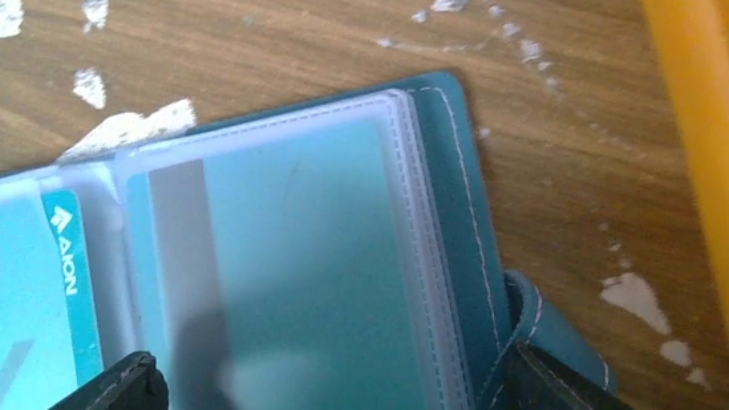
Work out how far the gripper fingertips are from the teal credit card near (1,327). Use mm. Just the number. 72
